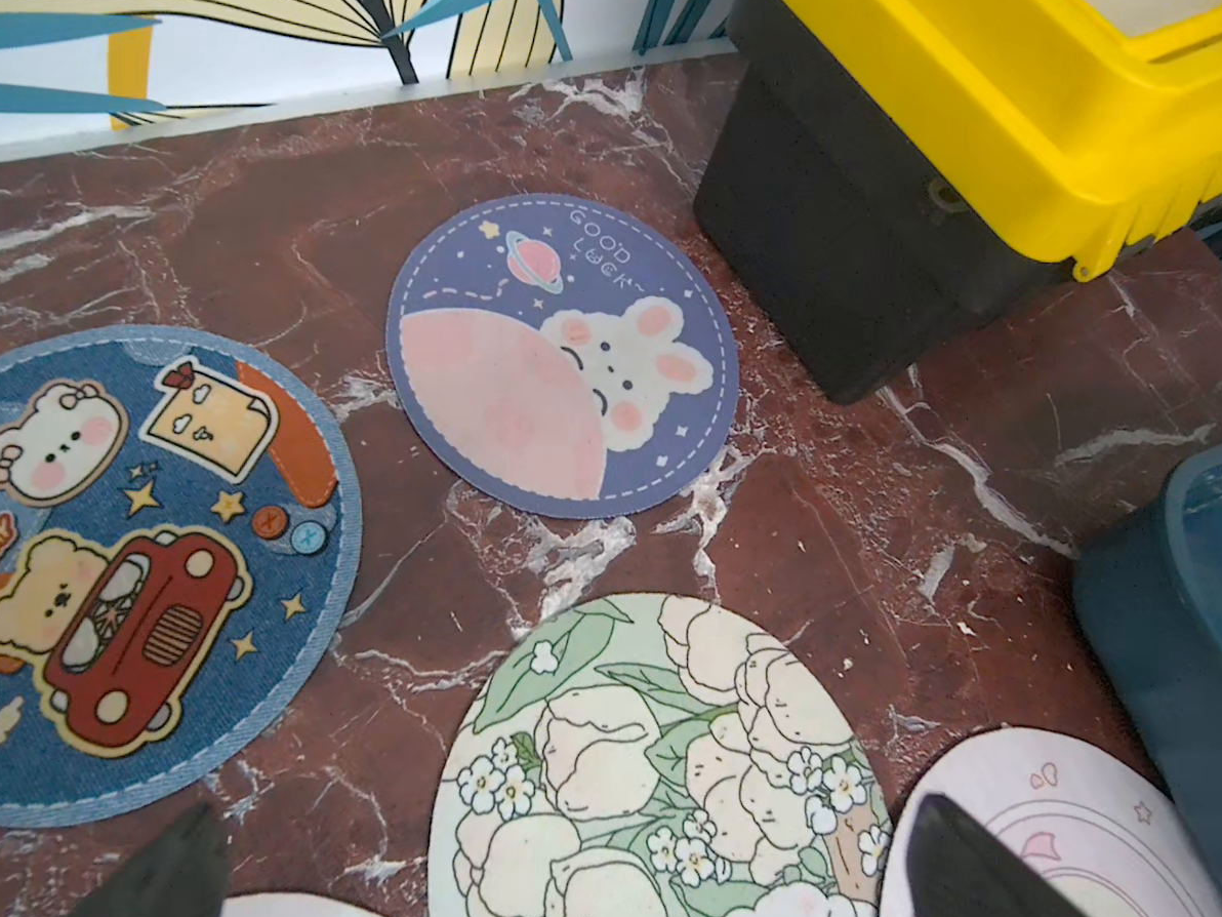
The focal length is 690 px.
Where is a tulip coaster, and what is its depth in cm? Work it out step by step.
Position in the image: (660, 815)
Opposite edges: (433, 823), (887, 823)
Span in the image = 887 - 433 = 454 px
Physical span ≈ 17.7 cm
Depth = focal length · physical span / span in the image = 690 · 17.7 / 454 = 26.9 cm
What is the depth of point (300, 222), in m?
0.35
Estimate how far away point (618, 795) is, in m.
0.26
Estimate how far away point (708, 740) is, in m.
0.27
